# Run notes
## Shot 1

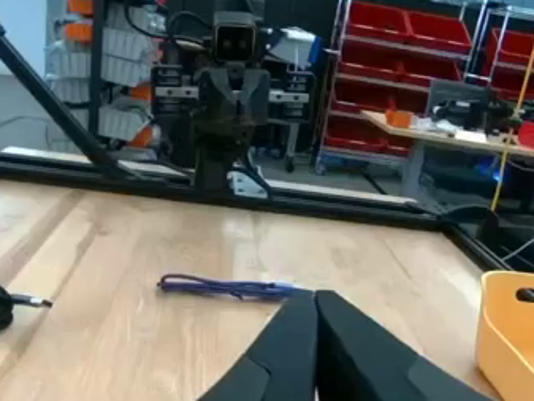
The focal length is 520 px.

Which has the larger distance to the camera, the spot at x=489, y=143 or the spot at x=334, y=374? The spot at x=489, y=143.
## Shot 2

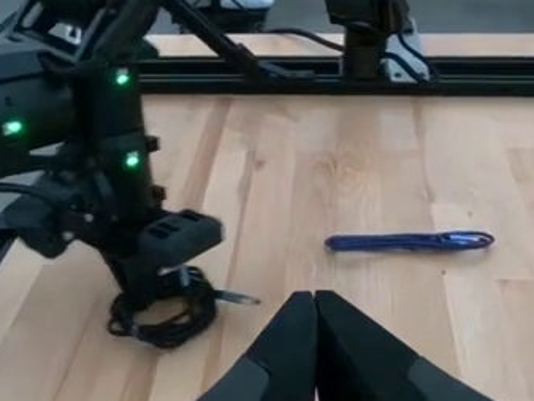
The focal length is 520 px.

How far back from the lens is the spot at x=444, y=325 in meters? 0.41 meters.
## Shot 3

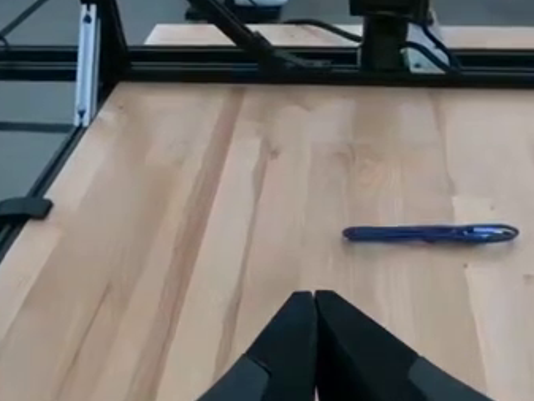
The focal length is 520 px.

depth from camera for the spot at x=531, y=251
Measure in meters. 0.45 meters.
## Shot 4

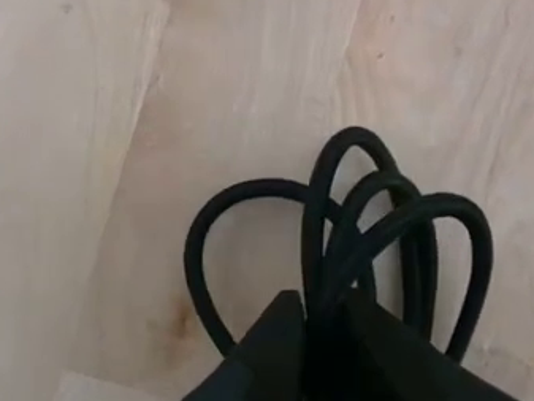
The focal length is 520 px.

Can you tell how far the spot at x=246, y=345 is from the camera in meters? 0.08 meters.
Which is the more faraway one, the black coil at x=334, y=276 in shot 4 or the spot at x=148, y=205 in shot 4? The spot at x=148, y=205 in shot 4.
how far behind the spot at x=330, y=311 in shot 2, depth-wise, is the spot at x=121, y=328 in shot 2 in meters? 0.31 meters.
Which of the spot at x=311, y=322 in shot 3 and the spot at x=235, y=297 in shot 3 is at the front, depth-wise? The spot at x=311, y=322 in shot 3.
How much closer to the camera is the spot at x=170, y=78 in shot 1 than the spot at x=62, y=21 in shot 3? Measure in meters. 2.46 meters.
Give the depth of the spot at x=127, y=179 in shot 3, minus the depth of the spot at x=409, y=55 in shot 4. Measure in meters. 0.41 meters.
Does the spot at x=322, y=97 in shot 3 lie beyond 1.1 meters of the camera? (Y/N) N.
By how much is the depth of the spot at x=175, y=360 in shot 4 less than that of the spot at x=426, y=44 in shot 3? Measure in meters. 0.53 meters.
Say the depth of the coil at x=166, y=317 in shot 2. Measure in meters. 0.41 meters.
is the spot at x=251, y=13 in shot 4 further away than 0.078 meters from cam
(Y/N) Y.
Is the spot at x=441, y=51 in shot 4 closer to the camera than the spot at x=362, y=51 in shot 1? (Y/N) Y.
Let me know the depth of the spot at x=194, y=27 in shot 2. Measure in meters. 0.64 meters.
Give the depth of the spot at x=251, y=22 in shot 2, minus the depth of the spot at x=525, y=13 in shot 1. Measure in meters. -2.01 meters.
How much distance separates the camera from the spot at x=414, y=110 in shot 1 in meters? 4.67 meters.
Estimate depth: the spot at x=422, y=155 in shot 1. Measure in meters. 3.06 meters.
